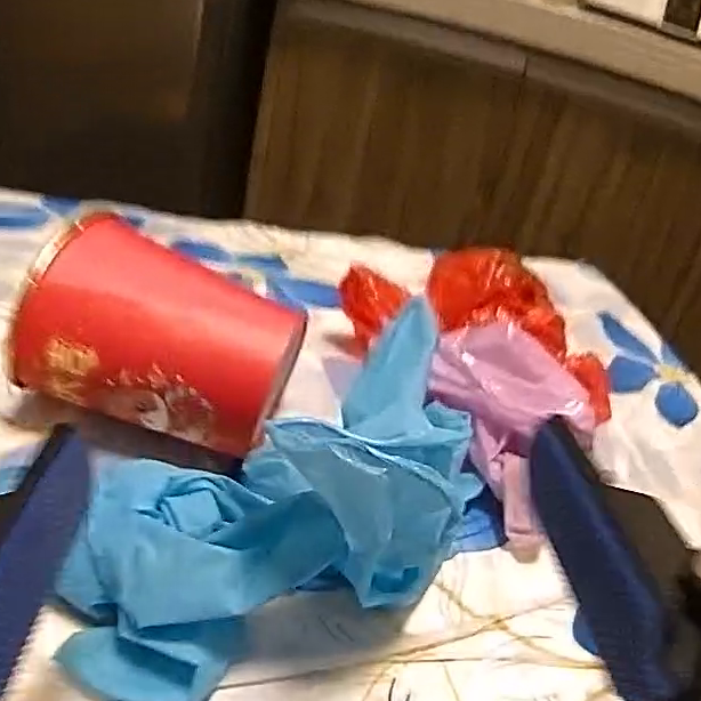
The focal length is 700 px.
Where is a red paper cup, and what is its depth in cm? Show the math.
Position in the image: (148, 349)
Endpoints: (25, 285), (284, 388)
Size in the image = √((284 - 25)² + (388 - 285)²) = 279 px
Physical size ≈ 8.7 cm
Distance = focal length × physical size / size in the image = 700 × 8.7 / 279 = 21.8 cm
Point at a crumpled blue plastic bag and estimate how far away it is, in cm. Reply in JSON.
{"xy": [274, 531], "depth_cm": 14.7}
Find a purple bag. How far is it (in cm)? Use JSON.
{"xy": [499, 393], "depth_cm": 23.2}
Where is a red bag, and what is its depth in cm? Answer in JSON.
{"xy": [492, 290], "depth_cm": 30.3}
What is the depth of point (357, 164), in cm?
87.2
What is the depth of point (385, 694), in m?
0.155
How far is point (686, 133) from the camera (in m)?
0.714
